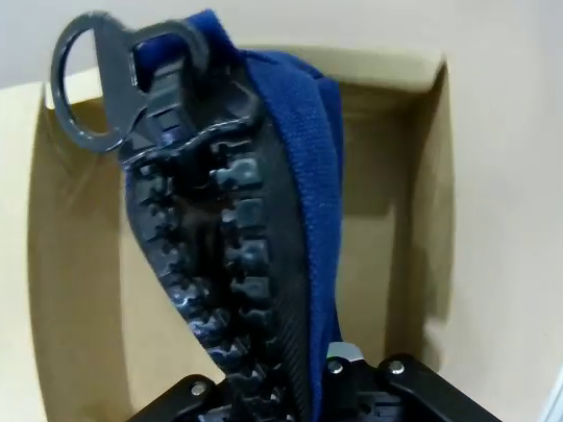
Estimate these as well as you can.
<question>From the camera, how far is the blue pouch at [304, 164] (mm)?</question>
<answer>roughly 74 mm</answer>
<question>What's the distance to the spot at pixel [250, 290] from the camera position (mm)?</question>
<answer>roughly 72 mm</answer>
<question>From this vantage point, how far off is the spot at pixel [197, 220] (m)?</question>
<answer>roughly 0.072 m</answer>
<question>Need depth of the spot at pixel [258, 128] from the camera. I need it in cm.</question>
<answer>roughly 6.9 cm</answer>
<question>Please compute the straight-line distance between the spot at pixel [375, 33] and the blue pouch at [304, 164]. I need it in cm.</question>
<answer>roughly 17.2 cm</answer>
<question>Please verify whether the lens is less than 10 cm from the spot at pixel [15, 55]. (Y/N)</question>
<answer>N</answer>
